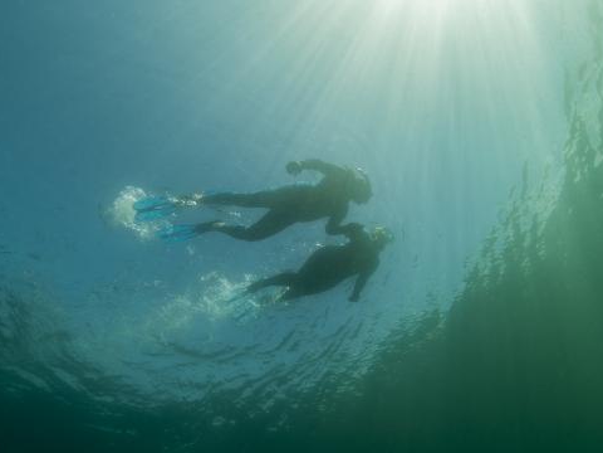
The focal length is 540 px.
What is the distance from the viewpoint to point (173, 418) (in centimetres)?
2205

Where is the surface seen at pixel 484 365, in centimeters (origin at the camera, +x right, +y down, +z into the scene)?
(739, 562, 2209)

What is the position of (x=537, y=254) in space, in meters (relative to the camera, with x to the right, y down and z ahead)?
(7.64, 0.92, 17.73)

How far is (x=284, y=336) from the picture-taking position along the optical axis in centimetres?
1760

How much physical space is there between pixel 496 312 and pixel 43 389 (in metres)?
17.3

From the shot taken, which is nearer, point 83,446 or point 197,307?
point 197,307

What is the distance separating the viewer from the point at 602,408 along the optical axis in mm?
24630

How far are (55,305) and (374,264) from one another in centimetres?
1217

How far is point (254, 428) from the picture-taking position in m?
23.1

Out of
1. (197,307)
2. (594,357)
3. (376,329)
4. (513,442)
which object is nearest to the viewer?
(197,307)

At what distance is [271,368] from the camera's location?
19.2 metres

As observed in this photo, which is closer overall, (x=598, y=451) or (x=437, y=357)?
(x=437, y=357)

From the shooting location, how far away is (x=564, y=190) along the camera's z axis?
15448 mm

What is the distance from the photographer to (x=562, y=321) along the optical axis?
2030cm

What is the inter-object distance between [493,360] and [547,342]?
217cm

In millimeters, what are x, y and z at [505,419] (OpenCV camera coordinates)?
(9332, 8820, 24971)

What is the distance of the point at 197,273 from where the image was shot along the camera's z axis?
14.0 m

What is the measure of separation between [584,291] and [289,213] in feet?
51.5

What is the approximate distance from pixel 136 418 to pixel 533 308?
16089 mm

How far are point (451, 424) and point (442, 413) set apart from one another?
3.86 ft

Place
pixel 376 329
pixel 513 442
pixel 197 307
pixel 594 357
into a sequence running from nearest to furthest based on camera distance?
pixel 197 307
pixel 376 329
pixel 594 357
pixel 513 442

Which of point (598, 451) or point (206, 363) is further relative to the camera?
point (598, 451)

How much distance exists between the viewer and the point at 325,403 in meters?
22.3
